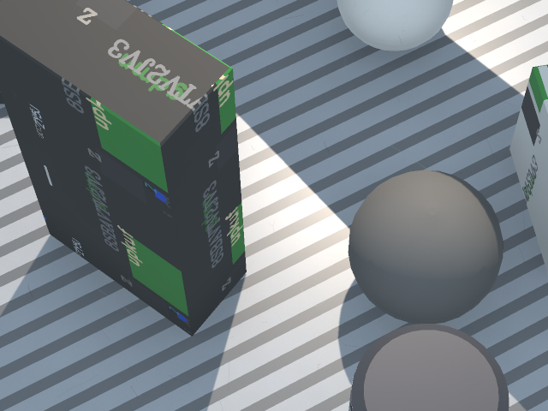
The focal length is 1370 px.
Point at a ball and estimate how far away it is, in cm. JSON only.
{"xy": [425, 247], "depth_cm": 56.2}
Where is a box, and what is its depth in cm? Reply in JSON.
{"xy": [128, 148], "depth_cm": 48.4}
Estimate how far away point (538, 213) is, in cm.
62.3
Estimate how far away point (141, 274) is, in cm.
59.0
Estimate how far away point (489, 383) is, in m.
0.460
